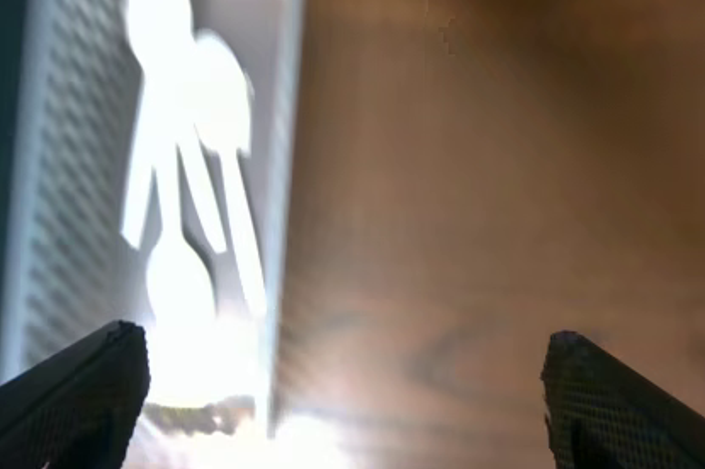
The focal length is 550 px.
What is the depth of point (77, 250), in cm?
30.3
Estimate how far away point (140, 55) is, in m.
0.336
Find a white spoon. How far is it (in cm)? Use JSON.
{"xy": [223, 119], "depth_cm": 34.1}
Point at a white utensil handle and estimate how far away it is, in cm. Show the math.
Position in the image: (247, 248)
Endpoints: (227, 156), (258, 314)
Size in pixels = √((258 − 227)² + (314 − 156)²) = 161 px
True size ≈ 9.9 cm
Distance from the camera = focal length × true size ÷ size in pixels = 550 × 9.9 ÷ 161 = 33.8 cm
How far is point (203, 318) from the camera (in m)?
0.337
